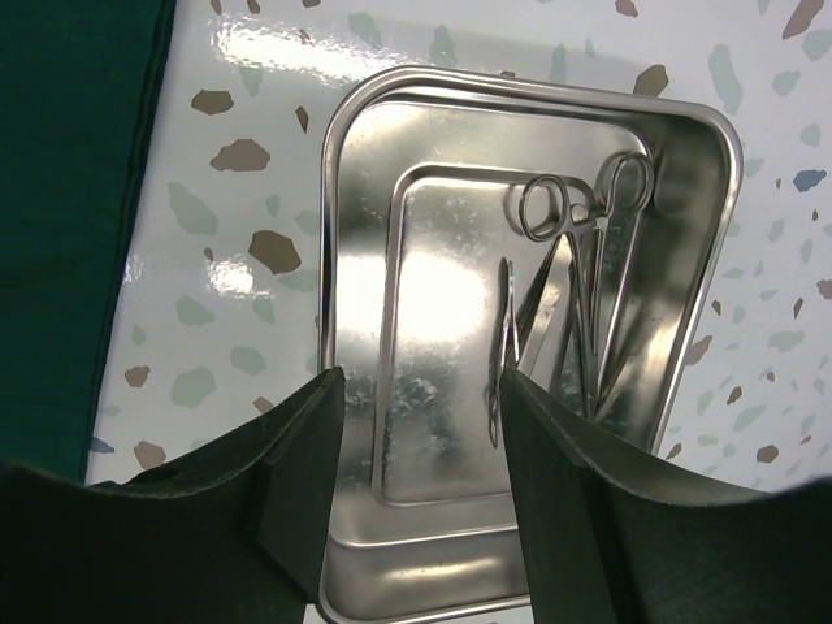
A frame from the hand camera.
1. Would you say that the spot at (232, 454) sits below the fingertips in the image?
yes
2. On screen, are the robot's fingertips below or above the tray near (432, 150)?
below
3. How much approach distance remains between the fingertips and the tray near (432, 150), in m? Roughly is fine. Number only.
0.10
